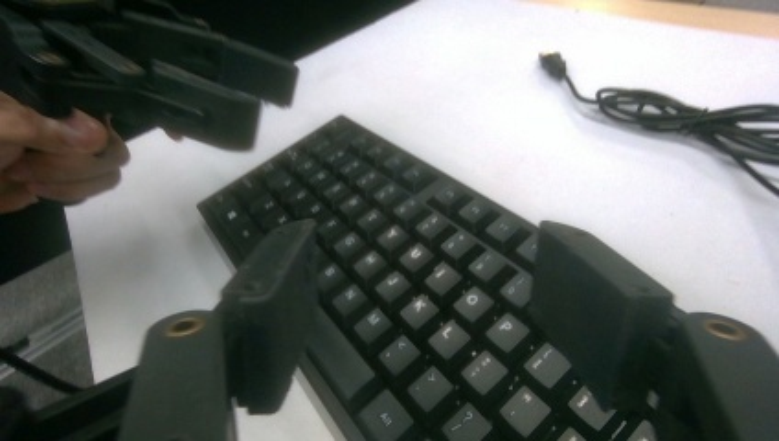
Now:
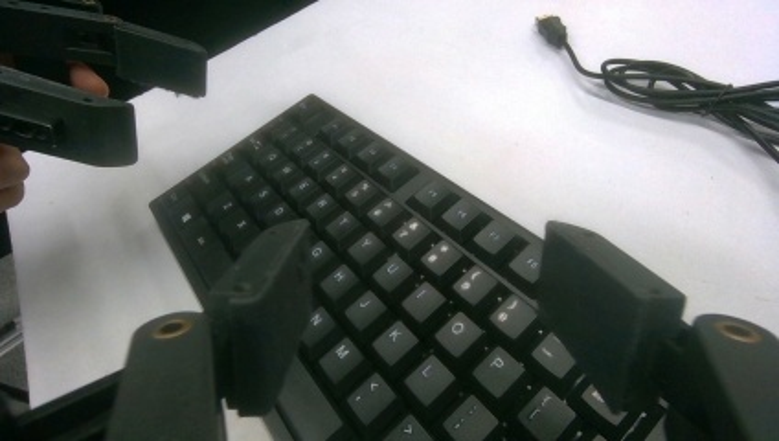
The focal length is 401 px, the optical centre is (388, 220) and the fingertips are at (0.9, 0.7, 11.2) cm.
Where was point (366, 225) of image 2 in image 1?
[392, 219]
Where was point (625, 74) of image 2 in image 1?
[617, 100]
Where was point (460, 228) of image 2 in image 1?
[474, 222]
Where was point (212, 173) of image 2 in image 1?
[254, 179]
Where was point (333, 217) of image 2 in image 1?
[363, 213]
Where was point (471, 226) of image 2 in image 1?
[483, 220]
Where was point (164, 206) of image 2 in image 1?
[211, 206]
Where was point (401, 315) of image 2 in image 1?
[424, 290]
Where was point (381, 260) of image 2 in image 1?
[405, 247]
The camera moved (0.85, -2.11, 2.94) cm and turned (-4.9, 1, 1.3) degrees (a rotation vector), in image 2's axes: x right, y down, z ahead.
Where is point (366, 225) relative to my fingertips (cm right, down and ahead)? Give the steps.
In image 1: (392, 219)
Lens distortion: small
With the camera's turn undone = (392, 219) rotated by (4.9, -1, -1.3) degrees = (385, 185)
Disparity in y = 185 − 225 = -40 px
Pixels from centre = 185 − 220 = -35 px
Depth = (focal length × move down − pixels from centre × move ahead) ÷ disparity = (401 × (-2.11) − (-35) × 2.94) ÷ (-40) = (-846.11 − (-102.9)) ÷ (-40) = -743.21 ÷ (-40) = 18.6 cm
Right of the camera = (x − centre x) × depth ÷ focal length = (366 − 388) × 18.6 ÷ 401 = -1.0 cm
Down from the camera = (y − centre y) × depth ÷ focal length = (225 − 220) × 18.6 ÷ 401 = 0.2 cm
Offset = (right, down, depth) − fingertips = (-1.0, 0.2, 18.6) − (0.9, 0.7, 11.2) = (-1.9, -0.5, 7.4) cm
Between the fingers? no
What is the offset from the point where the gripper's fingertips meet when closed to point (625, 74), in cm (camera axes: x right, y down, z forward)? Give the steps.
In image 1: (617, 100)
Lens distortion: small
With the camera's turn undone = (617, 100) rotated by (4.9, -1, -1.3) degrees = (611, 58)
Disparity in y = 58 − 74 = -16 px
Pixels from centre = 58 − 220 = -162 px
Depth = (focal length × move down − pixels from centre × move ahead) ÷ disparity = (401 × (-2.11) − (-162) × 2.94) ÷ (-16) = (-846.11 − (-476.28)) ÷ (-16) = -369.83 ÷ (-16) = 23.1 cm
Right of the camera ≈ 13.8 cm
Down from the camera ≈ -8.5 cm
Offset = (right, down, depth) − fingertips = (13.8, -8.5, 23.1) − (0.9, 0.7, 11.2) = (12.9, -9.2, 11.9) cm
Between the fingers? no
